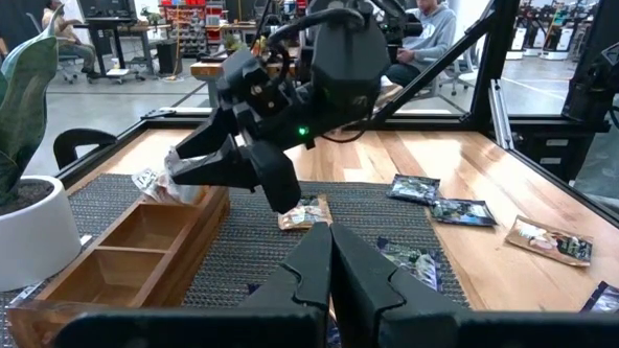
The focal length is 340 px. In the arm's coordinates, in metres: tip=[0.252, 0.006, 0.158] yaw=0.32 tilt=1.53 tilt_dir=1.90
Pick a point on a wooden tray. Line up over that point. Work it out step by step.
Wooden tray: pixel (135, 269)
Spot straight below the gripper: below the image
Offset right in the image ≈ -0.168 m
Offset up in the image ≈ 0.159 m
Image right, in the arm's axes = (cos(yaw), sin(yaw)) = (cos(0.32), sin(0.32)) = (0.949, 0.315)
Image up, in the arm's axes = (-sin(yaw), cos(yaw)) = (-0.315, 0.949)
Move = offset right · image right + offset up · image up = -0.168 · (0.949, 0.315) + 0.159 · (-0.315, 0.949) = (-0.210, 0.098) m
New position = tip + move = (0.252, 0.006) + (-0.210, 0.098) = (0.042, 0.104) m
Length of the move = √((-0.210)² + 0.098²) = 0.232 m
Lined up before the move (within 0.02 m)? 0.232 ≥ 0.02, so no
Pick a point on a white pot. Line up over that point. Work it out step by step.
White pot: pixel (23, 242)
Spot straight below the gripper: below the image
Offset right in the image ≈ -0.265 m
Offset up in the image ≈ 0.163 m
Image right, in the arm's axes = (cos(yaw), sin(yaw)) = (cos(0.32), sin(0.32)) = (0.949, 0.315)
Image up, in the arm's axes = (-sin(yaw), cos(yaw)) = (-0.315, 0.949)
Move = offset right · image right + offset up · image up = -0.265 · (0.949, 0.315) + 0.163 · (-0.315, 0.949) = (-0.303, 0.071) m
New position = tip + move = (0.252, 0.006) + (-0.303, 0.071) = (-0.051, 0.077) m
Length of the move = √((-0.303)² + 0.071²) = 0.311 m
Lined up before the move (within 0.02 m)? 0.311 ≥ 0.02, so no
